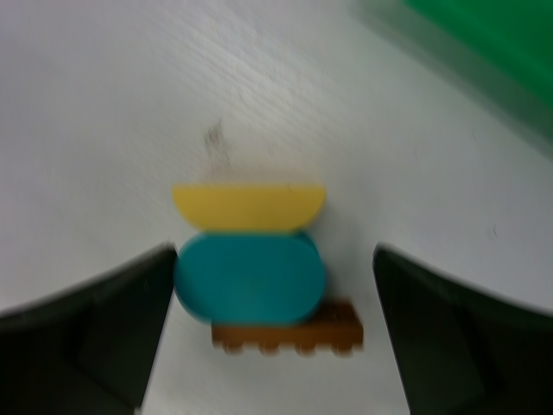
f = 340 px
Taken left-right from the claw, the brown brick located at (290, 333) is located seven millimetres to the right.
